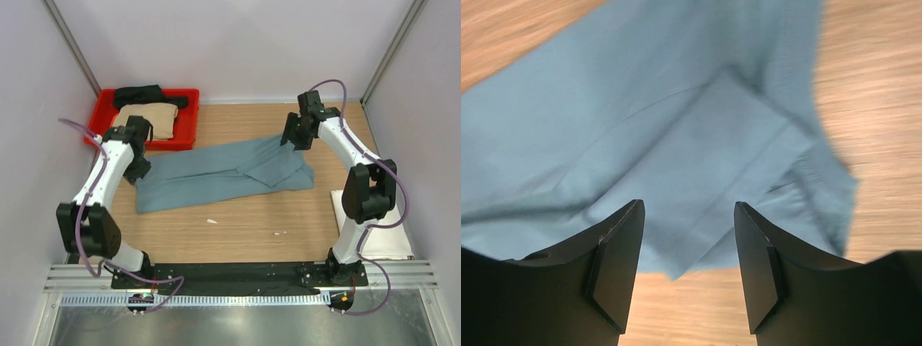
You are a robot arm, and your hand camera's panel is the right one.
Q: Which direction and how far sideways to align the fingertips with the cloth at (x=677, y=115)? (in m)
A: left by 0.011 metres
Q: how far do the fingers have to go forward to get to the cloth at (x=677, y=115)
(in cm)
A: approx. 11.6 centimetres
